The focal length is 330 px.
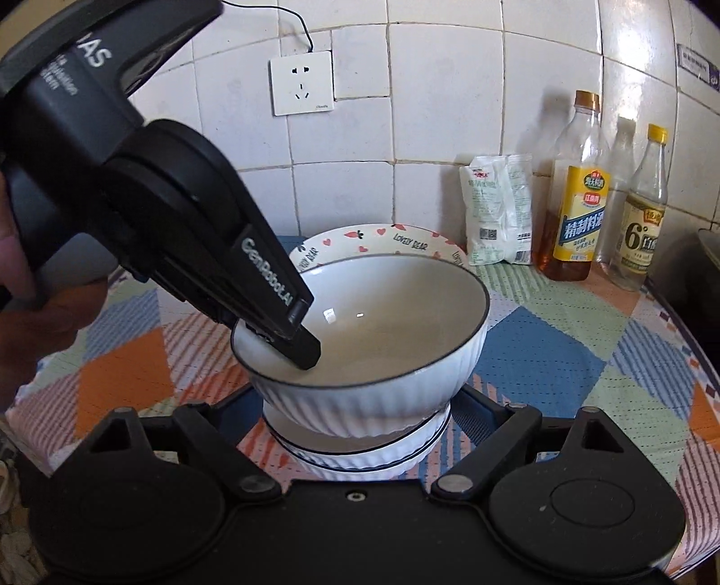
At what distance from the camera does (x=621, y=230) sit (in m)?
0.355

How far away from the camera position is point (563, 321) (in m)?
0.332

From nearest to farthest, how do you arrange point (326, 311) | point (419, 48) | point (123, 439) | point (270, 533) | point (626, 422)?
point (270, 533), point (123, 439), point (326, 311), point (626, 422), point (419, 48)

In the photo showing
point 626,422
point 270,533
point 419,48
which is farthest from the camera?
point 419,48

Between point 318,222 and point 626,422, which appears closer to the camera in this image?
point 626,422

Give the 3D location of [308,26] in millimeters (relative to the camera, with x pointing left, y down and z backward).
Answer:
(69, -358, -305)

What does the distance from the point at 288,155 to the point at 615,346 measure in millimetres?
478

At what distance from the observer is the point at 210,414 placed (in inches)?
3.62

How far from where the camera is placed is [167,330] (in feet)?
1.163

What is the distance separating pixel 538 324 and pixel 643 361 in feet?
0.456

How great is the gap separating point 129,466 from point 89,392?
33.6cm

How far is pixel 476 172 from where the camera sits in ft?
1.202

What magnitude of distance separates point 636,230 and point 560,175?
0.443ft

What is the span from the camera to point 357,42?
0.311 m

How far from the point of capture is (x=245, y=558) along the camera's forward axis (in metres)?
0.037

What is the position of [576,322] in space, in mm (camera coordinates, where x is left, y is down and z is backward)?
(-245, 14, -329)

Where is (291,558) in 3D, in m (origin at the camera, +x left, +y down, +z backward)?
(0.011, 0.037, -0.039)

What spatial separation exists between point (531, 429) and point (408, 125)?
1.304 ft

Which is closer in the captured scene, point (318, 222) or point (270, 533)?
point (270, 533)

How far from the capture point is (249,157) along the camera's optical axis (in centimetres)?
42.9

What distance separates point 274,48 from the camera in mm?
328

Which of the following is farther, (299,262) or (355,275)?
(299,262)

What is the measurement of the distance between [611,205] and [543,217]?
0.120 m
